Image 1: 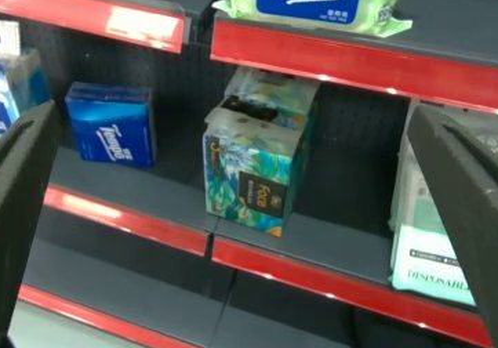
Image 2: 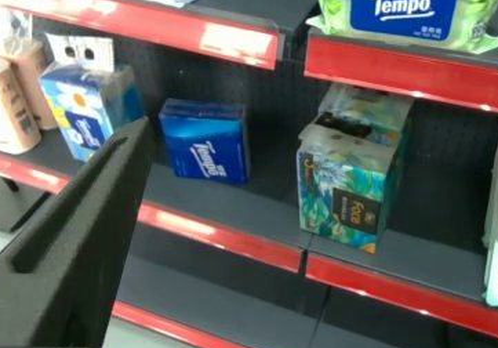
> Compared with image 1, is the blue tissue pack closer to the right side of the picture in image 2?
Yes
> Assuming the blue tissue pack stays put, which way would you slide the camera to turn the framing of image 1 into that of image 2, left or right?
Left
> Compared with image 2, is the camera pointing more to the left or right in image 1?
Right
